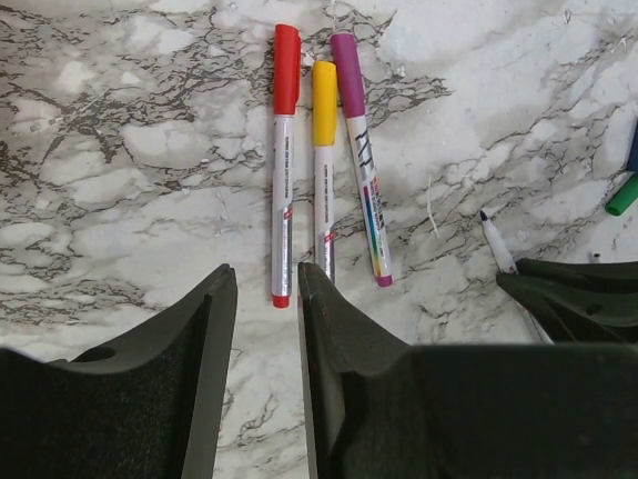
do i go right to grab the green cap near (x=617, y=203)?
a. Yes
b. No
a
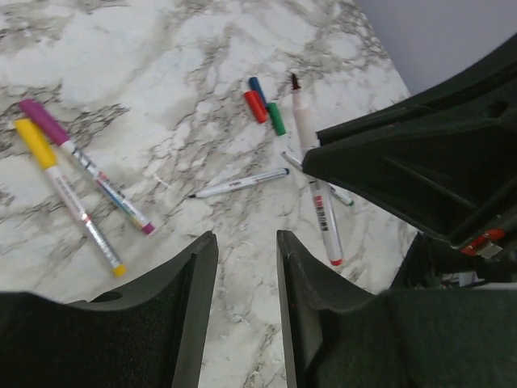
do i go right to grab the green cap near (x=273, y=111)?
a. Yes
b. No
a
